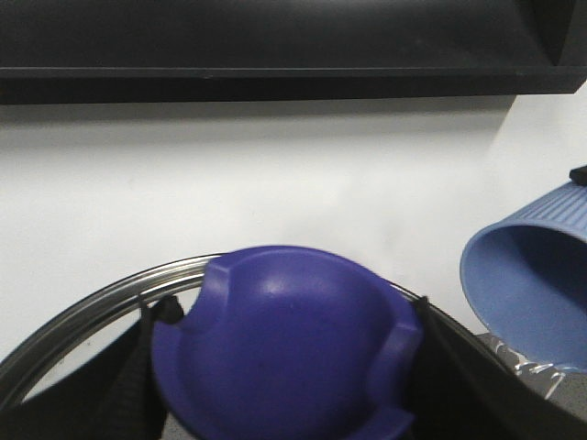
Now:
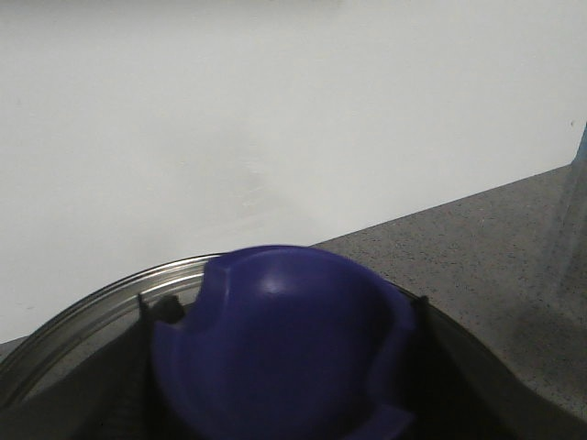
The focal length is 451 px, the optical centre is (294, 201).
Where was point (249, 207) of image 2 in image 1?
hidden
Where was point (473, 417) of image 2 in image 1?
on the gripper
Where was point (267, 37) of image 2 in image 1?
[426, 173]
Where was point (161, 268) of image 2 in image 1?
moved
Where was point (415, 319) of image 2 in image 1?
on the gripper
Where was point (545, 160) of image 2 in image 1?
out of view
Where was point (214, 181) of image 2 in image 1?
hidden
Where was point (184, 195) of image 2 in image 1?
hidden
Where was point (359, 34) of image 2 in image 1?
[499, 172]
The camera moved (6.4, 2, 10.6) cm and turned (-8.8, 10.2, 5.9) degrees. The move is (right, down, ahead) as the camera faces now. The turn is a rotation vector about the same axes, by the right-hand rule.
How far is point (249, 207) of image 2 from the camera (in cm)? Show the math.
In image 1: hidden, so can't triangulate
Depth ≈ 41.6 cm
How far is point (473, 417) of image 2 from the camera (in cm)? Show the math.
In image 1: it moves with the camera, so can't triangulate
Depth ≈ 7.5 cm
